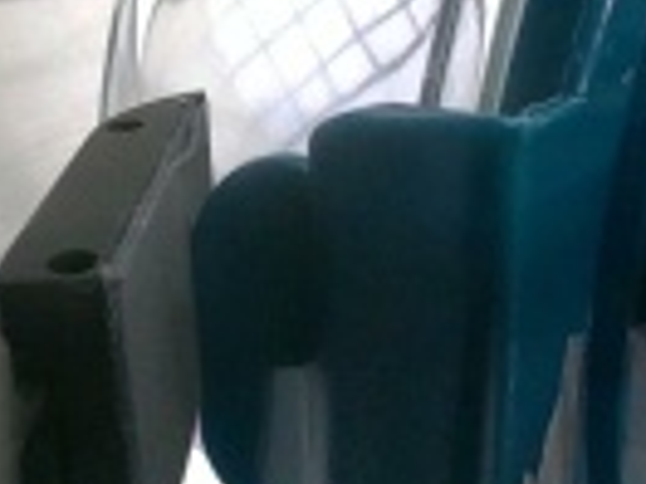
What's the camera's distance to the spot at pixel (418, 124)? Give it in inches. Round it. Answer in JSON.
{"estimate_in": 4}
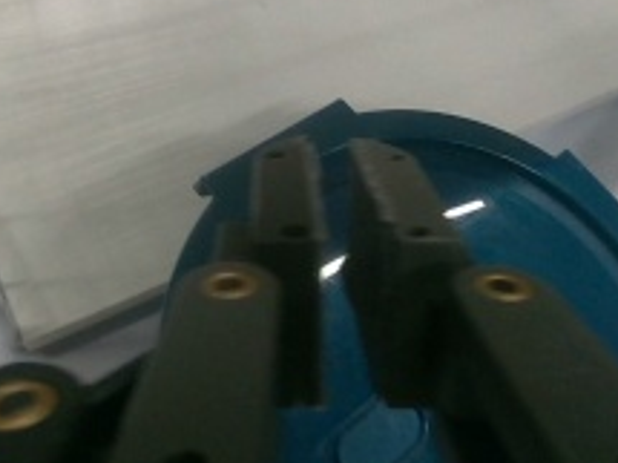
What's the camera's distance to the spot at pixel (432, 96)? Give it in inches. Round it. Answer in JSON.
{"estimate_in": 10}
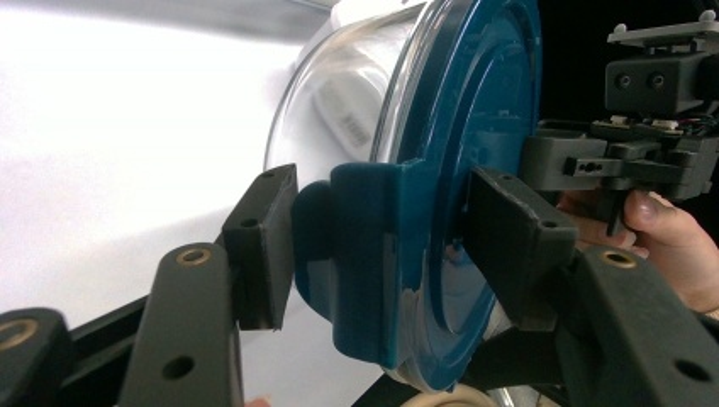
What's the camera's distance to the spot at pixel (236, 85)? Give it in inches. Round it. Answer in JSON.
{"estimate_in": 10}
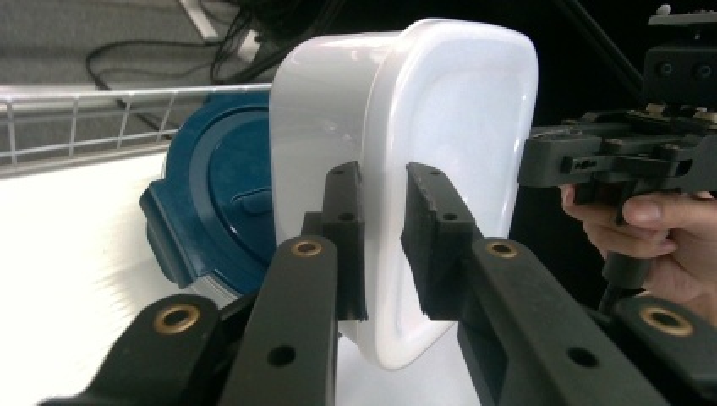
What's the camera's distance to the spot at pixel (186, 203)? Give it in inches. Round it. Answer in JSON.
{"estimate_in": 7}
